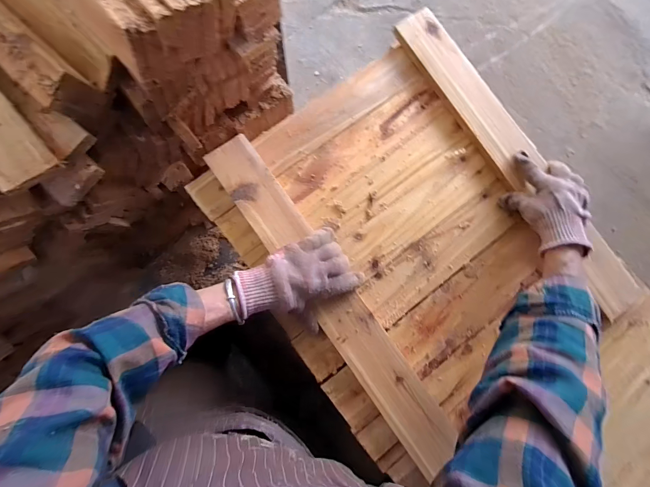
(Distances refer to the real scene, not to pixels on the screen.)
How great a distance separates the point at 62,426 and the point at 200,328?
6.17 inches

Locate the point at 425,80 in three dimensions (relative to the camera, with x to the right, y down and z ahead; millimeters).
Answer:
(173, -279, 547)

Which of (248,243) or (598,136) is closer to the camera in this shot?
(248,243)

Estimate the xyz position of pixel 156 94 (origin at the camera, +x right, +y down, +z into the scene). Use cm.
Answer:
(-24.1, -21.4, 46.1)

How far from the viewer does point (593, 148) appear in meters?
1.536

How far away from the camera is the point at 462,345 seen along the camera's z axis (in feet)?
1.614

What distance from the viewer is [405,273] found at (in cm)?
50.6

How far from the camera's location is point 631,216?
156.1 cm

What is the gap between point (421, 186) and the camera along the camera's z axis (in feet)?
1.729

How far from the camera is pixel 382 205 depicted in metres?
0.517

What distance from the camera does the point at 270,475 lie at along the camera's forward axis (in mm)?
259

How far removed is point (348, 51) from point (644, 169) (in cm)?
154.3

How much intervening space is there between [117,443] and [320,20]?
1700 mm

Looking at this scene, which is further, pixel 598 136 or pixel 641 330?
pixel 598 136

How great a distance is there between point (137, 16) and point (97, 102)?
166 millimetres

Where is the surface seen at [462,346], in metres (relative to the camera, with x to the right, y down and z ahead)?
(0.206, 0.154, 0.492)

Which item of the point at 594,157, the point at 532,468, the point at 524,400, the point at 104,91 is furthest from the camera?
the point at 594,157

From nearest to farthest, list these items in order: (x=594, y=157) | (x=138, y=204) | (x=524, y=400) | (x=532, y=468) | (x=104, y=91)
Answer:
1. (x=532, y=468)
2. (x=524, y=400)
3. (x=104, y=91)
4. (x=138, y=204)
5. (x=594, y=157)

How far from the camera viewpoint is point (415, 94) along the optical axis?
21.43 inches

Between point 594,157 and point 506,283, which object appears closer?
point 506,283

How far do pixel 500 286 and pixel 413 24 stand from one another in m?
0.458

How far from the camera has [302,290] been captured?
43.0 cm

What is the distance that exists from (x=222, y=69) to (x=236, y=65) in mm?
26
